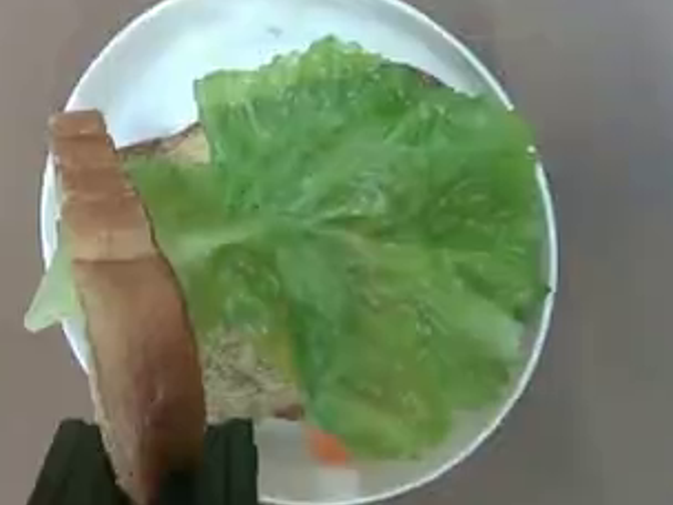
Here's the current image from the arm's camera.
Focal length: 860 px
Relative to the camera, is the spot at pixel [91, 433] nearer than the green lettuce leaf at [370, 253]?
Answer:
Yep.
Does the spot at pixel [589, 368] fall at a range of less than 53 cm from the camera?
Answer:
Yep.
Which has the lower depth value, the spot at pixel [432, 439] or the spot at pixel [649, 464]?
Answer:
spot at pixel [432, 439]
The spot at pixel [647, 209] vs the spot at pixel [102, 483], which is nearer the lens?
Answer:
spot at pixel [102, 483]
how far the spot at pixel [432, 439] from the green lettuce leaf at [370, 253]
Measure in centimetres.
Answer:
5.4
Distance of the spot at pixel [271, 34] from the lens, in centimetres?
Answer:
29.2
